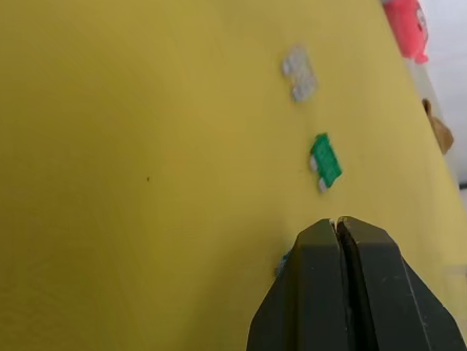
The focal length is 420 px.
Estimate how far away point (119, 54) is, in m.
0.09
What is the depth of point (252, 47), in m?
0.14
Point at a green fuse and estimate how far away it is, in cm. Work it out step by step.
Position in the image: (323, 160)
Edge pixels: (315, 141), (332, 184)
Size in the image = √((332 - 315)² + (184 - 141)²) = 46 px
Actual size ≈ 1.9 cm
Distance from the camera = focal length · actual size / size in the image = 420 · 1.9 / 46 = 17.3 cm
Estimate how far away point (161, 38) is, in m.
0.10
